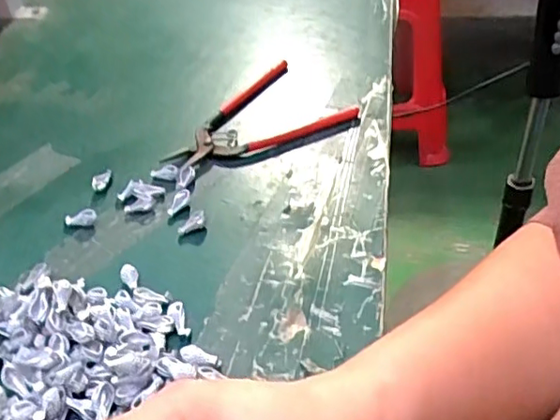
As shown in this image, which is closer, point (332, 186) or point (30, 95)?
point (332, 186)

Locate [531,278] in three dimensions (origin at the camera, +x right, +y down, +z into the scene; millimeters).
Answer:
(121, 33, 290)

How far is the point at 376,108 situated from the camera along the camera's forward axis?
48.6 cm

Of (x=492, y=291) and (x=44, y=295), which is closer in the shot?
(x=492, y=291)

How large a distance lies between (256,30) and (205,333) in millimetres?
378

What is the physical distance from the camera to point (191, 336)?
0.330 meters

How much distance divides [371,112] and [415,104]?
1118mm

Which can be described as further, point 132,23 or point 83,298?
point 132,23

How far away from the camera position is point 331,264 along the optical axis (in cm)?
36.1

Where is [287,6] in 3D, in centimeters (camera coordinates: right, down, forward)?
(0.8, -21.8, 64.3)

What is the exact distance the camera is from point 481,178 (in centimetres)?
152.3

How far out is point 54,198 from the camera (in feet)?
1.423

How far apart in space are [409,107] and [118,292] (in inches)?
51.91

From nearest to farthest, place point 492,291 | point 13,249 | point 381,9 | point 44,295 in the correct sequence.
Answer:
point 492,291
point 44,295
point 13,249
point 381,9

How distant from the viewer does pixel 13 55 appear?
0.600 meters

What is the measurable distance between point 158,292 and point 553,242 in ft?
0.708

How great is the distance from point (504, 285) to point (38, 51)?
20.05 inches

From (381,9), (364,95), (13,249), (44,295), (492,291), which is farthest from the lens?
(381,9)

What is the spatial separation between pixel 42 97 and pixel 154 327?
30.7cm

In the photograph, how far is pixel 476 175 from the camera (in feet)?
5.044

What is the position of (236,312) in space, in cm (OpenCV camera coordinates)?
(-2.4, 5.8, 34.1)

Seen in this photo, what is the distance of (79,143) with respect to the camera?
482mm

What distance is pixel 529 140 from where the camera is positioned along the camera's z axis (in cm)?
87.6
